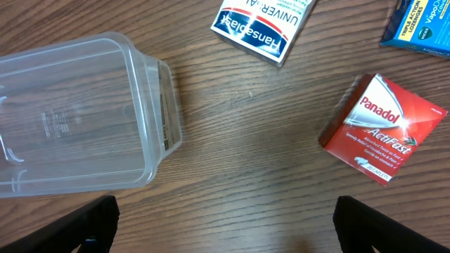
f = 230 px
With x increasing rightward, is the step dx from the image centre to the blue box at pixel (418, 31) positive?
Yes
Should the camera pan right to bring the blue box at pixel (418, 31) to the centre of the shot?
Yes
